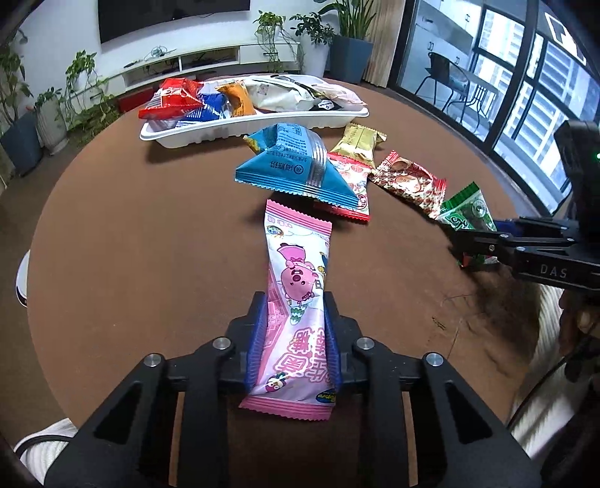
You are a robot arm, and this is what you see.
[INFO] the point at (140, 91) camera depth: 1347 mm
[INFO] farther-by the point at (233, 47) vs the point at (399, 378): 1389 mm
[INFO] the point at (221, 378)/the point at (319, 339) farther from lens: the point at (319, 339)
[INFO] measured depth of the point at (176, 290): 121 mm
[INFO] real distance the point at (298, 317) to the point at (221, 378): 45 mm
